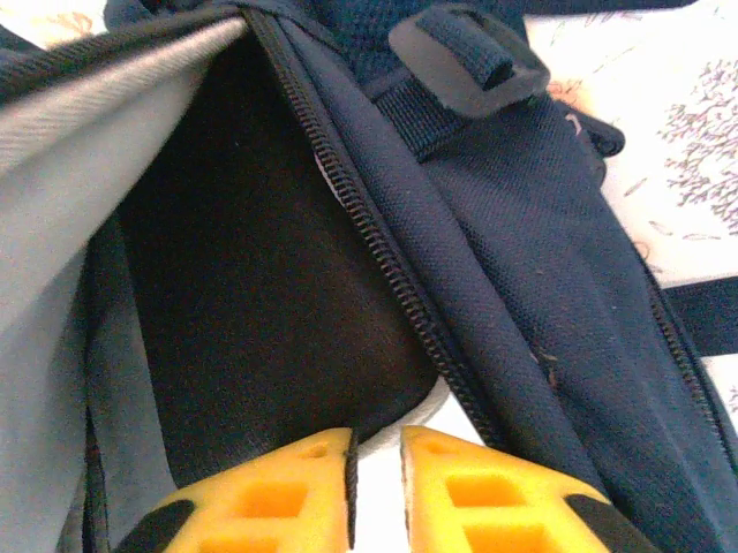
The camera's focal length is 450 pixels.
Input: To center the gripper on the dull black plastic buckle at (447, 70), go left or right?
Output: Right
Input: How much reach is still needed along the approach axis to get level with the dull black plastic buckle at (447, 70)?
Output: 1.9 in
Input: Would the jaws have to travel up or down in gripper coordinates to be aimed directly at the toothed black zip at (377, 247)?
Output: Up
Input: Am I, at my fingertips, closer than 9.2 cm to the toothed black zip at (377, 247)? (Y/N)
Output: Y
